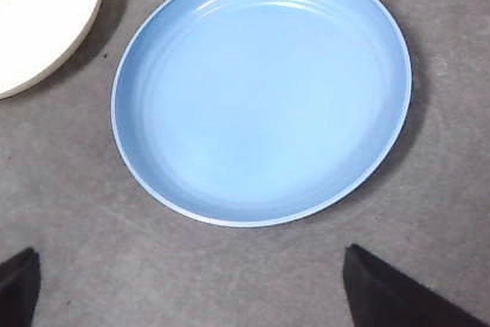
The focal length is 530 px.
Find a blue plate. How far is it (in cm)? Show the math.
Location: (262, 93)
Endpoints: (113, 94), (410, 94)
Apparent size = 410 - 113 = 297 px
True size: about 19.7 cm
Depth = focal length * true size / apparent size = 530 * 19.7 / 297 = 35.2 cm
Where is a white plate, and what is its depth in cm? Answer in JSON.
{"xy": [5, 1], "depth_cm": 48.0}
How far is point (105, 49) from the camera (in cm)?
43.5
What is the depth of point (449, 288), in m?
0.297
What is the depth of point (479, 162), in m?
0.321
